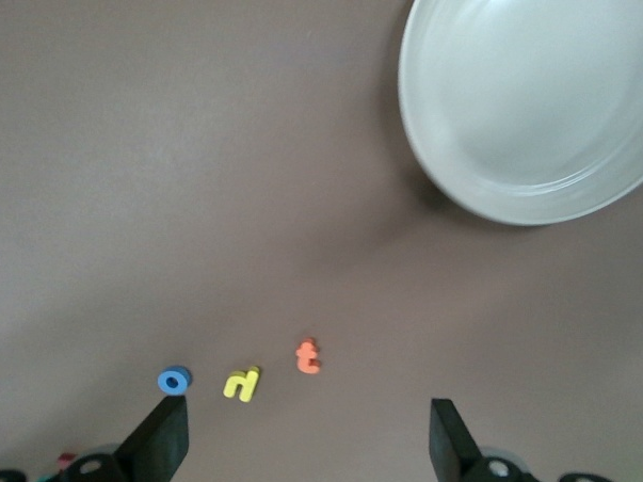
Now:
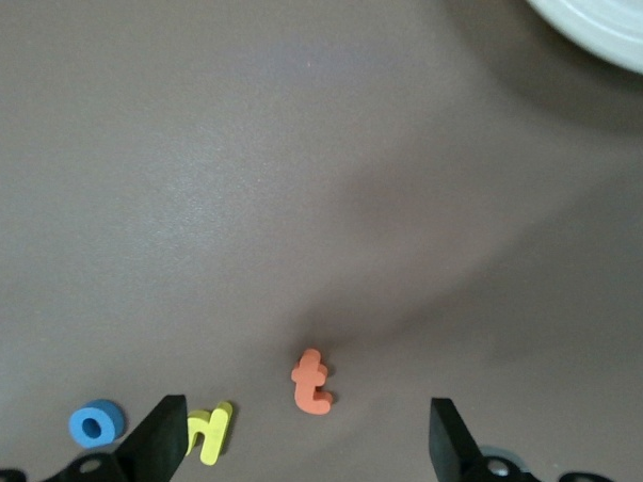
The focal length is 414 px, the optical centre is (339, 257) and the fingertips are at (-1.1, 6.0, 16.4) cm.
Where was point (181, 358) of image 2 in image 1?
[227, 341]
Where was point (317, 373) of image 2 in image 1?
[311, 351]
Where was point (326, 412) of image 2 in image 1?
[316, 372]
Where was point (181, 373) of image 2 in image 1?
[225, 348]
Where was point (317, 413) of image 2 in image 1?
[310, 373]
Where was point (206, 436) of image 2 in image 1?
[243, 386]
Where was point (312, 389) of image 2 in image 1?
[308, 360]
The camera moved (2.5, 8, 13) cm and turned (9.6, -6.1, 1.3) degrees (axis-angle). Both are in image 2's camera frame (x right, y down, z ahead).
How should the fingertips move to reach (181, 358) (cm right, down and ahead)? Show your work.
Same point in image 1: (227, 341)
Lens distortion: small
Corrected for the turn = (227, 341) rotated by (-9.6, 6.1, -1.3) degrees = (272, 416)
Shift in x = 272 - 181 = 91 px
Pixels from centre = 272 - 339 = -67 px
Depth = (focal length · move right - pixels from centre · move ahead) / shift = (414 · 2.5 - (-67) · 13) / 91 = (1035 - (-871)) / 91 = 1906 / 91 = 20.9 cm
Right of the camera = (x - centre x) · depth / focal length = (181 - 339) · 20.9 / 414 = -8.0 cm
Down from the camera = (y - centre y) · depth / focal length = (358 - 257) · 20.9 / 414 = 5.1 cm
From the fingertips = (right, down, depth) - fingertips = (-8.0, 5.1, 20.9) - (-1.1, 6.0, 16.4) = (-6.9, -0.9, 4.5) cm
Would closing now pinch that exact spot? no
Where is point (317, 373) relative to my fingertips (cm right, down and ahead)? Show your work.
Same point in image 1: (311, 351)
Lens distortion: small
Corrected for the turn = (311, 351) rotated by (-9.6, 6.1, -1.3) degrees = (358, 428)
Shift in y = 428 - 373 = 55 px
Pixels from centre = 428 - 257 = 171 px
Depth = (focal length · move down - pixels from centre · move ahead) / shift = (414 · 8 - 171 · 13) / 55 = (3312 - 2223) / 55 = 1089 / 55 = 19.8 cm
Right of the camera = (x - centre x) · depth / focal length = (317 - 339) · 19.8 / 414 = -1.1 cm
Down from the camera = (y - centre y) · depth / focal length = (373 - 257) · 19.8 / 414 = 5.5 cm
From the fingertips = (right, down, depth) - fingertips = (-1.1, 5.5, 19.8) - (-1.1, 6.0, 16.4) = (0.0, -0.5, 3.4) cm
Would closing now pinch that exact spot? no
